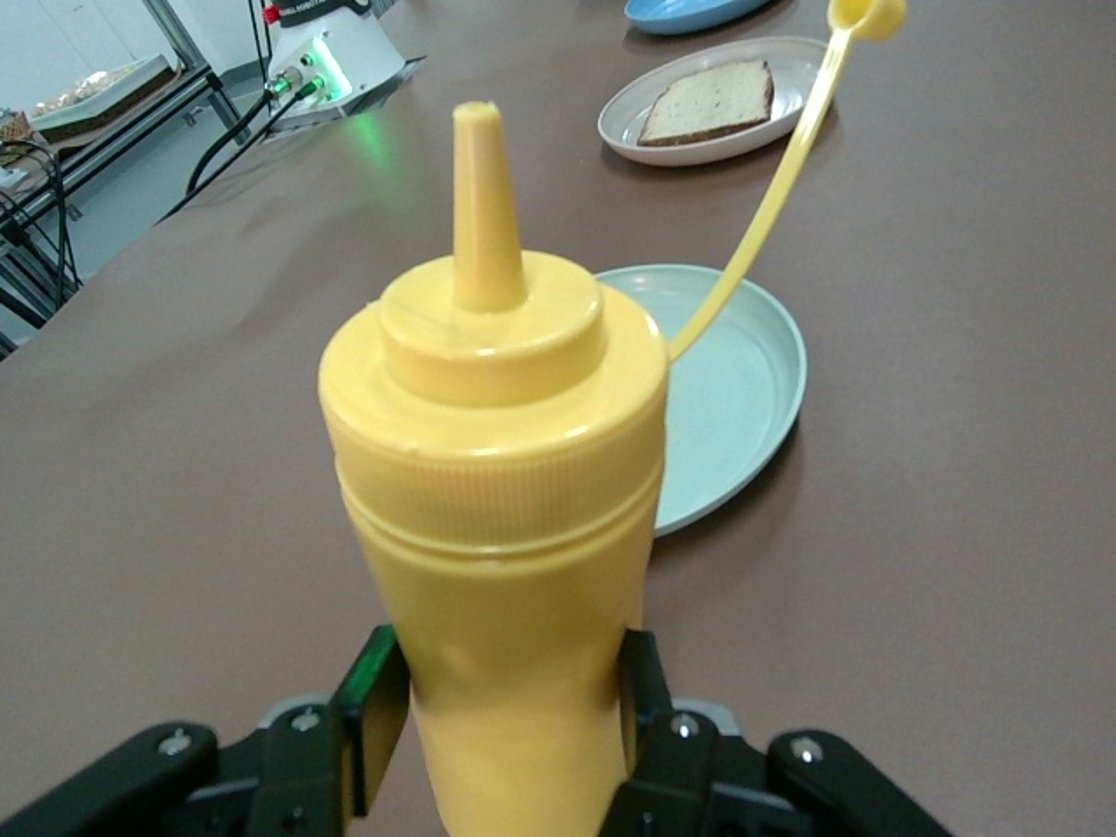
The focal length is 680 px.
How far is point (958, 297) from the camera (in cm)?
34.5
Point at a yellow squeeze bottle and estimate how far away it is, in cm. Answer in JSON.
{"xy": [494, 393], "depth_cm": 9.2}
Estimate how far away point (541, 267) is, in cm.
11.1
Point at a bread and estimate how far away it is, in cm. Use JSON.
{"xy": [722, 100], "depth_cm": 56.0}
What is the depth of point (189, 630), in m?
0.348
